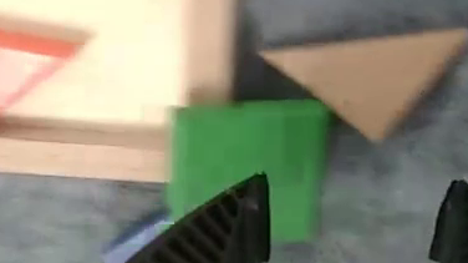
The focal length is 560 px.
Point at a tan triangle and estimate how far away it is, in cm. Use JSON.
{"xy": [371, 72], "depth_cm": 13.7}
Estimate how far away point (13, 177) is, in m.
0.153
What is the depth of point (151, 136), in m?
0.145
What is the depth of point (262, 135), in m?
0.136
